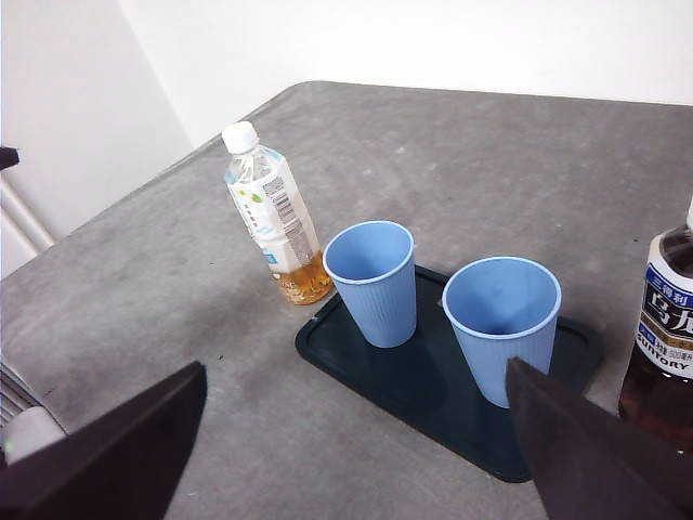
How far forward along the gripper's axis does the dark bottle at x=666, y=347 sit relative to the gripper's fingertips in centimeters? Around 14.1 centimeters to go.
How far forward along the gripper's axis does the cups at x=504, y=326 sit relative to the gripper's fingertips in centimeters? Around 26.7 centimeters to go.
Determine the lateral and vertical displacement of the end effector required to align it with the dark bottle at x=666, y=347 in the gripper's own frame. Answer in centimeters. It's 17.9 centimeters to the right and 7.8 centimeters down.
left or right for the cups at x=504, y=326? Right!
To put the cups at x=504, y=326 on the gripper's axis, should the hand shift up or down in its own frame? In the tool frame, the vertical direction toward the cups at x=504, y=326 is down.
